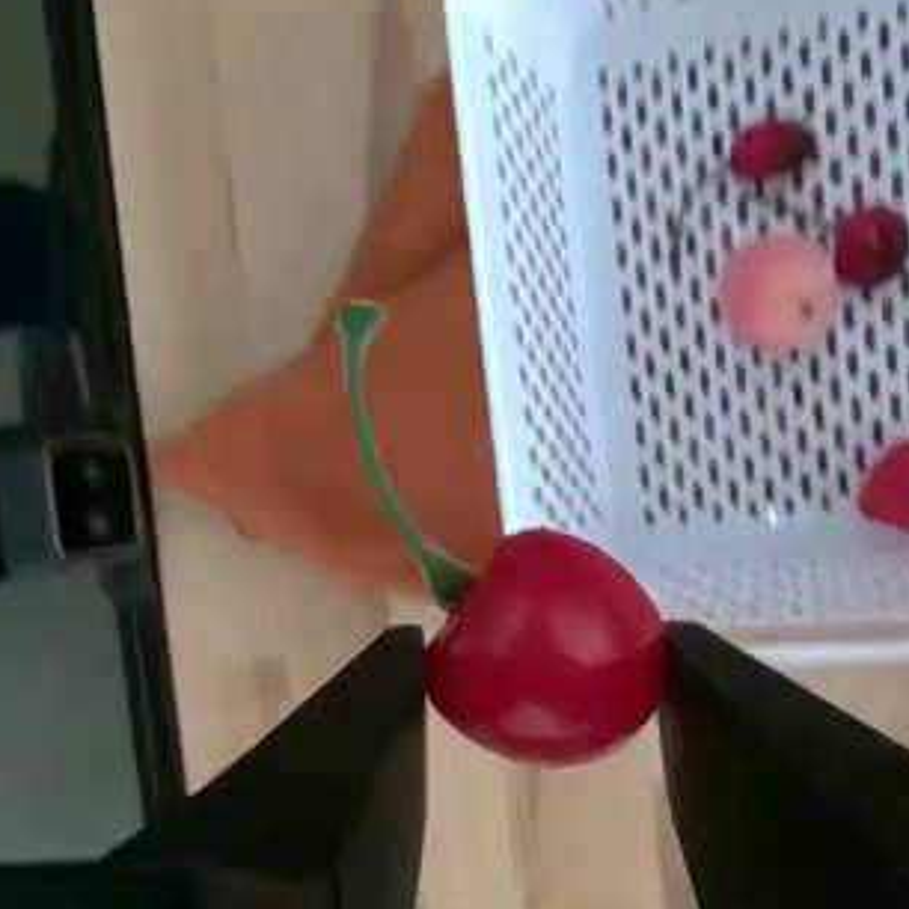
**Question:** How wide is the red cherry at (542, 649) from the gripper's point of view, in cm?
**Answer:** Approximately 2.3 centimeters.

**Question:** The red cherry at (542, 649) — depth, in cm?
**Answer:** Estimated at 9.8 centimeters.

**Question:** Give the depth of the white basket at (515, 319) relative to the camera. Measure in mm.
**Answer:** Close to 258 millimeters.

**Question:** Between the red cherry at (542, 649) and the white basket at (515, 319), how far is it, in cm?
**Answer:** It comes to 17.2 centimeters.

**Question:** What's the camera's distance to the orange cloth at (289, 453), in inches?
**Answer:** Looks like 12.7 inches.

